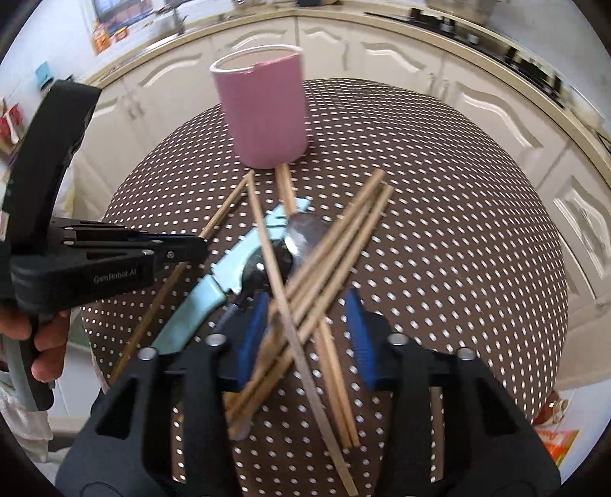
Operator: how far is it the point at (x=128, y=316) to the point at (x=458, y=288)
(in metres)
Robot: Approx. 0.279 metres.
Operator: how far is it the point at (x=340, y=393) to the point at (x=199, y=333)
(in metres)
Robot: Approx. 0.105 metres.
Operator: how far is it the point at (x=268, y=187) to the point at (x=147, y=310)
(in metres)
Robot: Approx. 0.157 metres.
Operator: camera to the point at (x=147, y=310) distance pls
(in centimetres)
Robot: Approx. 15.6 centimetres.
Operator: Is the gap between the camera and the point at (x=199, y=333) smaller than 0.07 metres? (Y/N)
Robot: N.
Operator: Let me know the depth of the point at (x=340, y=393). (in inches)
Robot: Approx. 4.9 inches.
